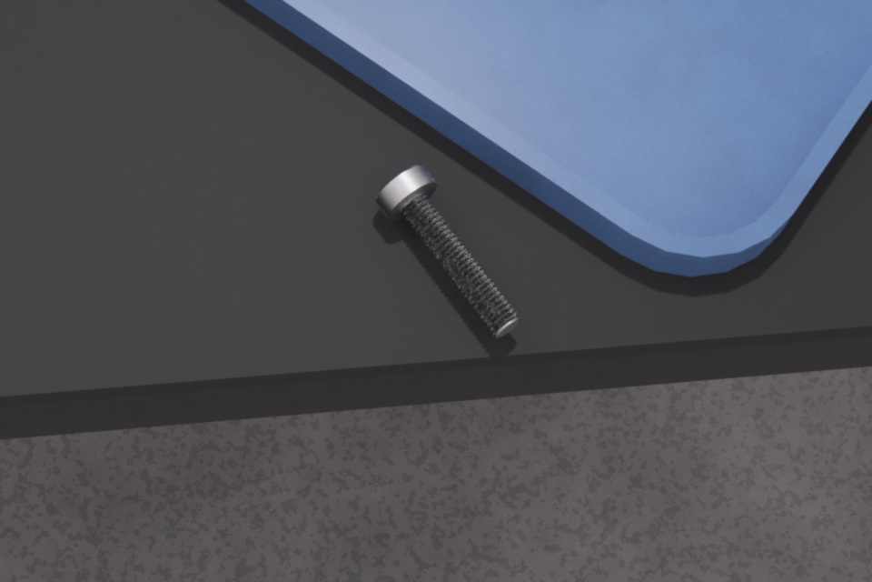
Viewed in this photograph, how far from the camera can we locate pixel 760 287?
544 mm

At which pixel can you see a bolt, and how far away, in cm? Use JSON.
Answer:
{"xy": [445, 245], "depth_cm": 52.7}

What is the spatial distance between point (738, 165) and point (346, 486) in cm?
61.7

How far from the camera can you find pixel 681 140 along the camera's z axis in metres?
0.553

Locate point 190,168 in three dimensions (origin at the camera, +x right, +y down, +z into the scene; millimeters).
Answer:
(-62, -31, 539)

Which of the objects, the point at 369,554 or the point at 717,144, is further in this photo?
the point at 369,554

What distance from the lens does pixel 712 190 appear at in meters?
0.549

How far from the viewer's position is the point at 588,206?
1.748 feet

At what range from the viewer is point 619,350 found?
0.535 metres

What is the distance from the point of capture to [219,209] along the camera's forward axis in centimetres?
53.6

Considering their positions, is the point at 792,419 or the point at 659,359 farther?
the point at 792,419

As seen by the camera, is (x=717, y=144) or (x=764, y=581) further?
(x=764, y=581)

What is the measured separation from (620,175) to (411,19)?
2.71 inches

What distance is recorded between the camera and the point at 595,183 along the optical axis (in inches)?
21.51

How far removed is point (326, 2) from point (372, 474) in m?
0.613

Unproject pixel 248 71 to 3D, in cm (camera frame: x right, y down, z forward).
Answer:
(-4.8, -5.7, 55.0)

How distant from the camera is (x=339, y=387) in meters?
0.531

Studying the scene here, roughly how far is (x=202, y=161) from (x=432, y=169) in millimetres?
59
